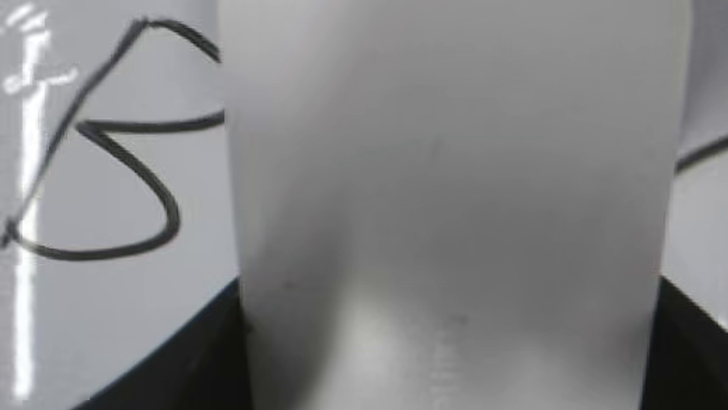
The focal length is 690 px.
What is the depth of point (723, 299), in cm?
19.3
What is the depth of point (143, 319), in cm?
21.7
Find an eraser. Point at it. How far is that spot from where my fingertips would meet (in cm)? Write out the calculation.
Where the fingertips would meet: at (445, 316), depth ≈ 12.1 cm
Eraser: at (449, 141), depth ≈ 9.5 cm
Ahead = object depth - fingertip depth = 9.5 - 12.1 = -2.6 cm
Right of the fingertips ≈ 0.1 cm
Down from the fingertips ≈ -3.0 cm
Straight-line distance = sqrt(ahead^2 + right^2 + down^2) = sqrt((-2.6)^2 + 0.1^2 + (-3.0)^2) = 4.0 cm
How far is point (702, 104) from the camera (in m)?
0.171
